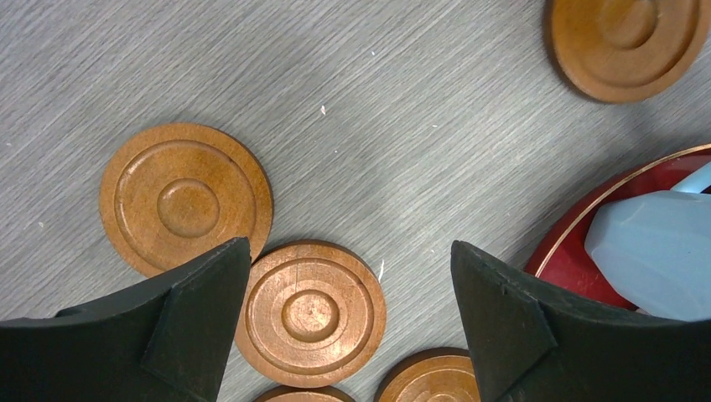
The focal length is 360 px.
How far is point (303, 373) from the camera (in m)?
0.263
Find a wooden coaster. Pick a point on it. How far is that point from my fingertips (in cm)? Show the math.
Where the fingertips would meet: at (349, 246), depth ≈ 14.9 cm
Wooden coaster: at (186, 192), depth ≈ 23.6 cm
Ahead = object depth − fingertip depth = 23.6 − 14.9 = 8.7 cm
Right of the fingertips ≈ -10.8 cm
Down from the fingertips ≈ -2.5 cm
Total distance = √(ahead² + right² + down²) = √(8.7² + (-10.8)² + (-2.5)²) = 14.1 cm
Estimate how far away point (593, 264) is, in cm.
27.1
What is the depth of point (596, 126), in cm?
25.5
